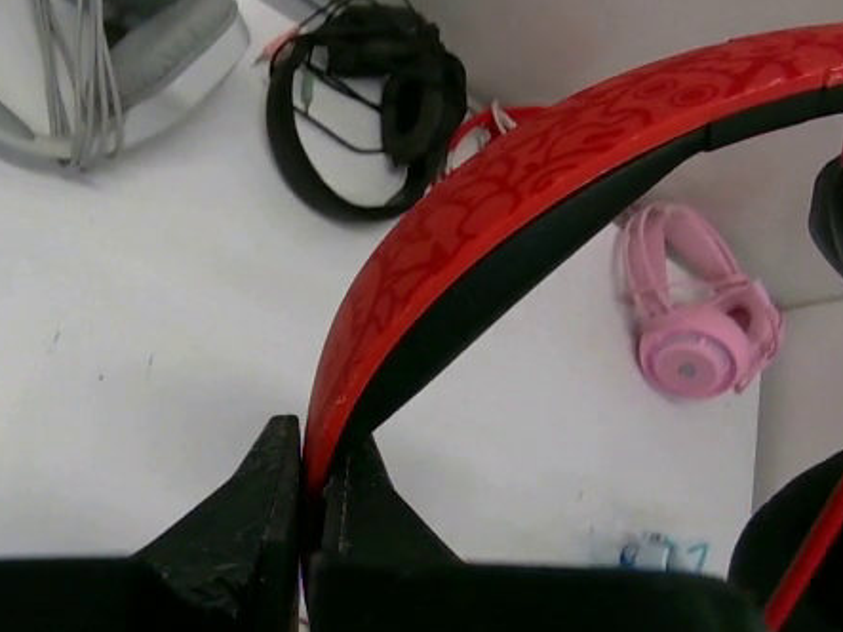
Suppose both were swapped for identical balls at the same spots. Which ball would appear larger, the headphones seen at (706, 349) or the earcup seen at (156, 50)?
The earcup
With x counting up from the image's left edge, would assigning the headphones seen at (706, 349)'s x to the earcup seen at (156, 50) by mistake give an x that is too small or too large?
Too large
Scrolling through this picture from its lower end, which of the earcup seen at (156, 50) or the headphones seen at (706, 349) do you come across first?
The headphones
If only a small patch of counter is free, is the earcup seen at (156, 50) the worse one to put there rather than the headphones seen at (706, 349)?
No
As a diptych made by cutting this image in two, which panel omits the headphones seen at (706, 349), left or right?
Left
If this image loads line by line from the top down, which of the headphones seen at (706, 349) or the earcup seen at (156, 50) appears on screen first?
The earcup
